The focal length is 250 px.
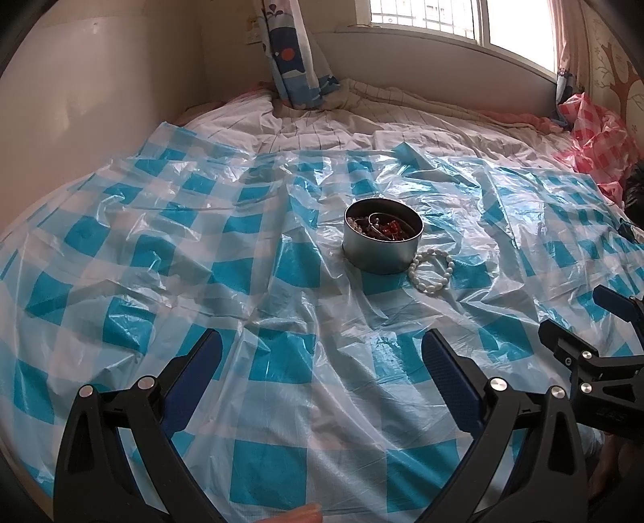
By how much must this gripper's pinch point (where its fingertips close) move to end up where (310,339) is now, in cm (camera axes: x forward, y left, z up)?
(9.3, 0.8, -3.7)

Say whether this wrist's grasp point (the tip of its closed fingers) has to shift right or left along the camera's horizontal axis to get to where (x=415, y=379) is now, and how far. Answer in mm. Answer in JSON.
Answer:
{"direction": "right", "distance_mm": 80}

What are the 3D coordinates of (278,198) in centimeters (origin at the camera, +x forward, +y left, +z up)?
(40.6, 7.0, 10.8)

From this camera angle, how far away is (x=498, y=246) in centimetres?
28.6

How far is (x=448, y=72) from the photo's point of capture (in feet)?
2.54

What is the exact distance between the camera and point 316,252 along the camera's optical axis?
286mm

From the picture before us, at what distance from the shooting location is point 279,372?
0.20 metres

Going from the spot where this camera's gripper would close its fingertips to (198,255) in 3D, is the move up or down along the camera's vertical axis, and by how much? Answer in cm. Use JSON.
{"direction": "up", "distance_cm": 4.4}

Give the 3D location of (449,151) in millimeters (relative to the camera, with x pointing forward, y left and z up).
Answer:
(581, -364, 312)

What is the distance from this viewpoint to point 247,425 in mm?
156

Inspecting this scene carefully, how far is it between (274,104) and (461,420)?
1.00m

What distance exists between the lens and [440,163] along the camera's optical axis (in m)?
0.49

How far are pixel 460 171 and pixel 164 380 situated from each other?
60.9cm

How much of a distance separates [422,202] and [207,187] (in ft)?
1.28

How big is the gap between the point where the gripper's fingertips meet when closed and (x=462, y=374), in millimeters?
78

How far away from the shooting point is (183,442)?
0.446ft

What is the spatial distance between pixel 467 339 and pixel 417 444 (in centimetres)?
11.4

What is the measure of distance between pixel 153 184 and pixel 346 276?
360 mm

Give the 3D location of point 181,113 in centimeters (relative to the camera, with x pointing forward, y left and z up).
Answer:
(76.4, 56.8, 61.1)

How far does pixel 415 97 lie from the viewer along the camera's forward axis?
85.0 cm

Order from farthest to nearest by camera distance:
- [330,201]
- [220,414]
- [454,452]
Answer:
[330,201]
[220,414]
[454,452]

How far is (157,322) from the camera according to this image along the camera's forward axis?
0.22m

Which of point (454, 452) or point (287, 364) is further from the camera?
point (287, 364)

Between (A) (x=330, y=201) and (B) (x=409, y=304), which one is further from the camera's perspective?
(A) (x=330, y=201)

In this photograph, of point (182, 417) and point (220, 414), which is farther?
point (220, 414)

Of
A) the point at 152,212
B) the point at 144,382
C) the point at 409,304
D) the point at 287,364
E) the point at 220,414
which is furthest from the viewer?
the point at 152,212

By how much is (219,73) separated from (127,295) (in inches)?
45.68
